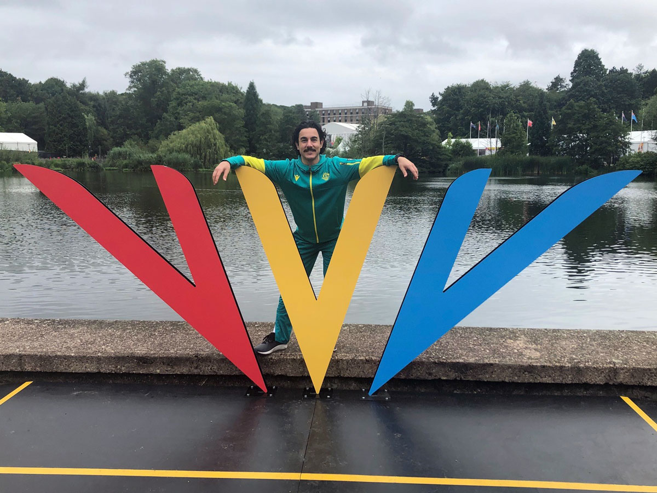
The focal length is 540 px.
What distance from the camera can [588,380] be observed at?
142 inches

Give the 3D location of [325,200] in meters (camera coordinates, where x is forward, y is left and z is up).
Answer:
(3.85, 0.02, 0.33)

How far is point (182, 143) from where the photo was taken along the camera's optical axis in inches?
2040

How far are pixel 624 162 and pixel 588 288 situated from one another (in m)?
43.5

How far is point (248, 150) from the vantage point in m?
75.1

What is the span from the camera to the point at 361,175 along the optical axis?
3.94 metres

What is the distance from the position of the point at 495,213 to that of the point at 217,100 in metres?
64.2

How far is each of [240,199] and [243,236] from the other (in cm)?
1064

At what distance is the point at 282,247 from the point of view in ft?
12.4

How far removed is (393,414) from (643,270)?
8.91m

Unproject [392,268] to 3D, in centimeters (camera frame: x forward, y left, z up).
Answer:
(1042, -123, -43)

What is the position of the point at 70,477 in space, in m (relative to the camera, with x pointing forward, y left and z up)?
(2.69, 1.28, -1.15)

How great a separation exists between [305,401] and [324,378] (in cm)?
26

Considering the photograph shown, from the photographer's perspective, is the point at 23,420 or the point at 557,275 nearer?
the point at 23,420

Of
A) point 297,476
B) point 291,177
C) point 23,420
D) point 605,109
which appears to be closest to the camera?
point 297,476

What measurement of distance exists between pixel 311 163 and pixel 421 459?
82.7 inches

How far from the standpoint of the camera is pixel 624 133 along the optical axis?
4906 centimetres

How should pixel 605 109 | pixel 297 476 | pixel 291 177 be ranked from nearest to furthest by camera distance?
pixel 297 476 → pixel 291 177 → pixel 605 109

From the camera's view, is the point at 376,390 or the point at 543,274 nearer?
the point at 376,390

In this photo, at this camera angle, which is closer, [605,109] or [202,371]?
[202,371]

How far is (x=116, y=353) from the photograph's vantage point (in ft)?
12.4

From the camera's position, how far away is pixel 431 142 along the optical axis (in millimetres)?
58469

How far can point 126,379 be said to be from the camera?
12.6 feet
